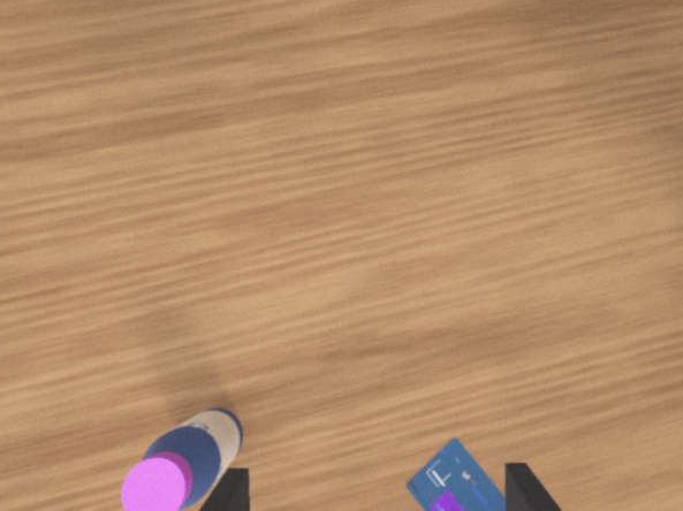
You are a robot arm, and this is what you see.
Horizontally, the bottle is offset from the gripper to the left.
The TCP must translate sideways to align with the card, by 6.4 cm right.
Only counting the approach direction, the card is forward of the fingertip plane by 22.3 cm.
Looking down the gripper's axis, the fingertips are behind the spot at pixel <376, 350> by 24.1 cm.
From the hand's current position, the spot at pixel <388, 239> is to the right.
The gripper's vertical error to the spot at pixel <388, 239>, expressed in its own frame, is 6.7 cm up.
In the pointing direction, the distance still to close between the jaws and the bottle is 10.4 cm.
